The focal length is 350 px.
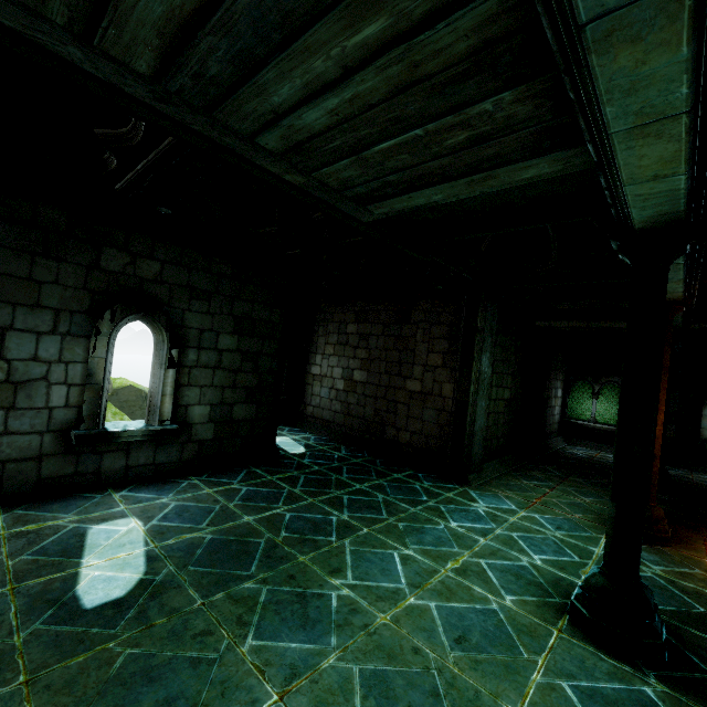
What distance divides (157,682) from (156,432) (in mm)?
4090

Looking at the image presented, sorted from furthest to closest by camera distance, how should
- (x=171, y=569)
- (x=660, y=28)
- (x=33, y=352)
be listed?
(x=33, y=352) → (x=171, y=569) → (x=660, y=28)

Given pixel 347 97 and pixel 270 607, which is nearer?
pixel 347 97

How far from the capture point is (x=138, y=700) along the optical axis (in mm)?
2418

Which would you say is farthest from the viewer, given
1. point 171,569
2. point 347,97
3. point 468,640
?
point 171,569

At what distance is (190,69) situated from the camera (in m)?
2.46

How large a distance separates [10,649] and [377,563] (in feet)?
11.1

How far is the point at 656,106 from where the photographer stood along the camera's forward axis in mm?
1955

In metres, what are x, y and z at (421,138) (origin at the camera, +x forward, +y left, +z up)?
(2.94, -0.56, 1.79)

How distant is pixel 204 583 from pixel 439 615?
2.42 metres

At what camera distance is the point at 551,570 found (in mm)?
4660

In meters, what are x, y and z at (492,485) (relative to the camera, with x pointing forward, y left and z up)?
(7.94, -3.11, -2.97)

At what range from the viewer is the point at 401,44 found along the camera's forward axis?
2094 millimetres

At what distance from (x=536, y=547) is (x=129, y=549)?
17.9 ft

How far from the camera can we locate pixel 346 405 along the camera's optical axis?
10844 mm

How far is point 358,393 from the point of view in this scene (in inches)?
415

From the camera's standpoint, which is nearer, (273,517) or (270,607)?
(270,607)

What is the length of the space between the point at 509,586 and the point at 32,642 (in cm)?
464

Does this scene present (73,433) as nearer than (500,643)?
No

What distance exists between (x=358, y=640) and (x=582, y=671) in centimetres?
197

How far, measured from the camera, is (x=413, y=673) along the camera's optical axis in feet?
9.43

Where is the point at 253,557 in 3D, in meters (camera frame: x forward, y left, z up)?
(4.22, 1.19, -2.43)

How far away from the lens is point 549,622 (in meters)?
3.66
